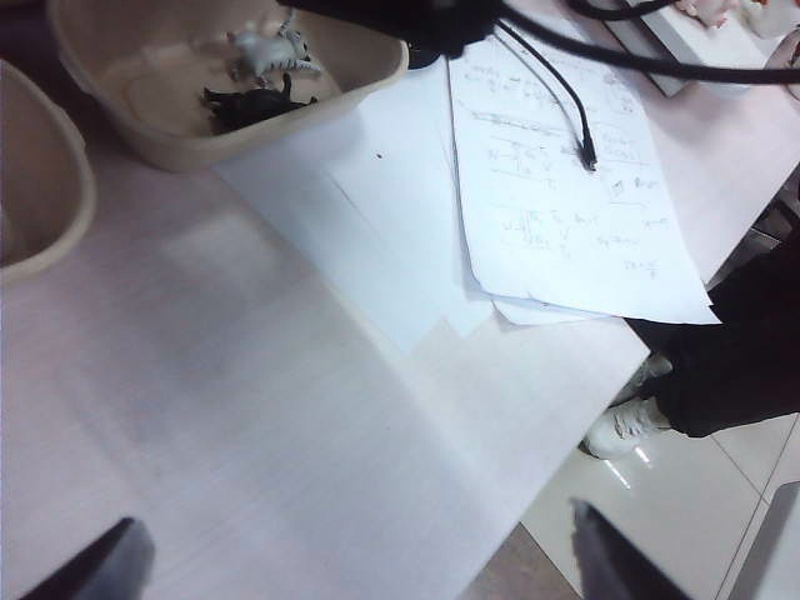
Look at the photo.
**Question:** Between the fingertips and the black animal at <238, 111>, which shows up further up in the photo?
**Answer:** The black animal at <238, 111>.

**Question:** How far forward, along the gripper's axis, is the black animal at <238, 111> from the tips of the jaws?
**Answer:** About 27.5cm.

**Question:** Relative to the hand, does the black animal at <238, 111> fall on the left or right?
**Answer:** Left.

